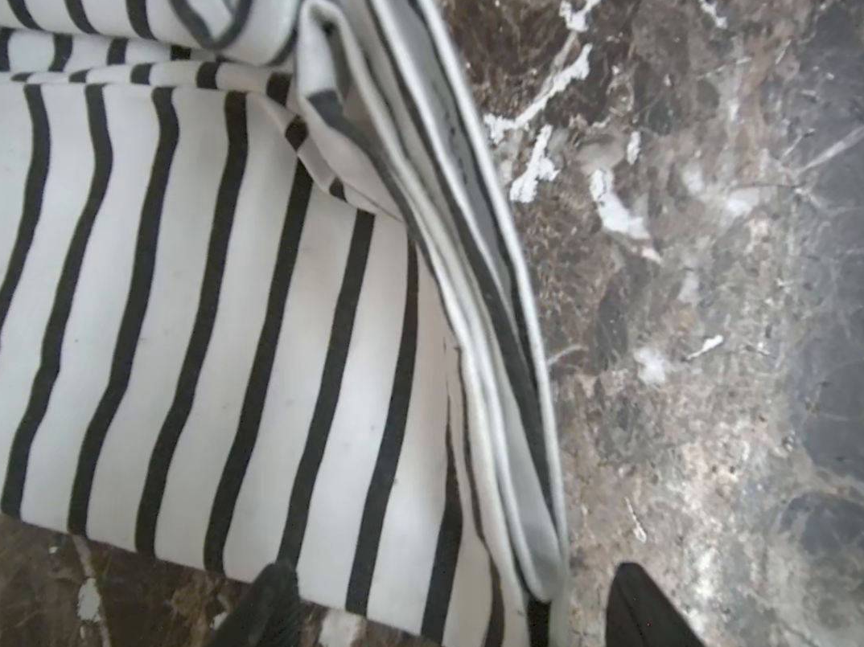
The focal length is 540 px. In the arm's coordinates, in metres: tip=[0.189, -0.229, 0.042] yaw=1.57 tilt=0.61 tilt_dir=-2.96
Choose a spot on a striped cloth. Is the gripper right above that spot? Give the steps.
Striped cloth: at (108, 276)
Where the gripper would land: (466, 535)
Error right in the picture ≈ -0.094 m
Error up in the picture ≈ 0.061 m
Picture right, in the arm's axes = (cos(yaw), sin(yaw)) = (cos(1.57), sin(1.57)) = (0.001, 1.000)
Picture up, in the arm's axes = (-sin(yaw), cos(yaw)) = (-1.000, 0.001)
Move = error right * picture right + error up * picture up = -0.094 * (0.001, 1.000) + 0.061 * (-1.000, 0.001) = (-0.061, -0.094) m
Goal = tip + move = (0.189, -0.229) + (-0.061, -0.094) = (0.128, -0.323) m
Length of the move = sqrt((-0.061)^2 + (-0.094)^2) = 0.112 m
Lined up (within 0.02 m)? 0.112 >= 0.02, so no
